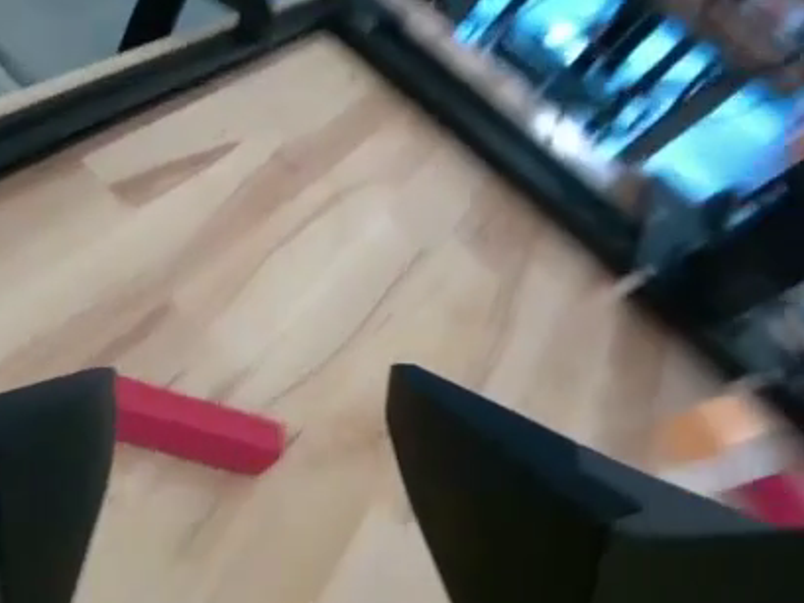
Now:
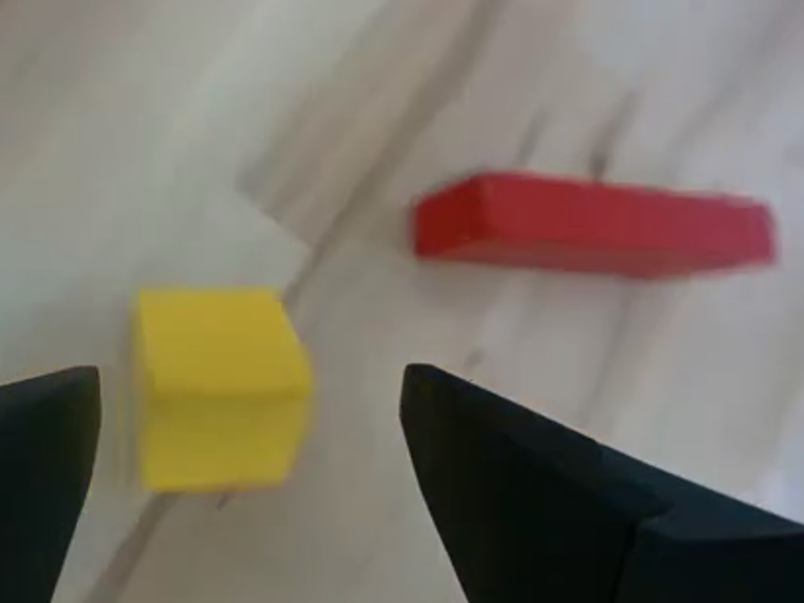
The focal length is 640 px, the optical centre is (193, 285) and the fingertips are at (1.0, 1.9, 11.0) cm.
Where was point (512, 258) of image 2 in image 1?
[139, 437]
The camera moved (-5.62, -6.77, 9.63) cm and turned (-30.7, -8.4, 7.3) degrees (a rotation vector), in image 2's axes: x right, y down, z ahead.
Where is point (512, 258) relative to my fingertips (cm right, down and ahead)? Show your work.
Same point in image 1: (139, 437)
Lens distortion: small
Without the rotation = (139, 437) rotated by (30.7, 8.4, -7.3) degrees = (232, 85)
Disparity in x = 232 - 512 = -280 px
Pixels from centre = 232 - 193 = 39 px
Depth = (focal length · move right - pixels from centre · move ahead) / disparity = (640 · (-5.62) - 39 · 9.63) / (-280) = (-3596.8 - 375.57) / (-280) = -3972.37 / (-280) = 14.2 cm
Right of the camera = (x - centre x) · depth / focal length = (512 - 193) · 14.2 / 640 = 7.1 cm
Down from the camera = (y - centre y) · depth / focal length = (258 - 285) · 14.2 / 640 = -0.6 cm
From the fingertips = (right, down, depth) - fingertips = (7.1, -0.6, 14.2) - (1.0, 1.9, 11.0) = (6.1, -2.5, 3.2) cm
Between the fingers? no
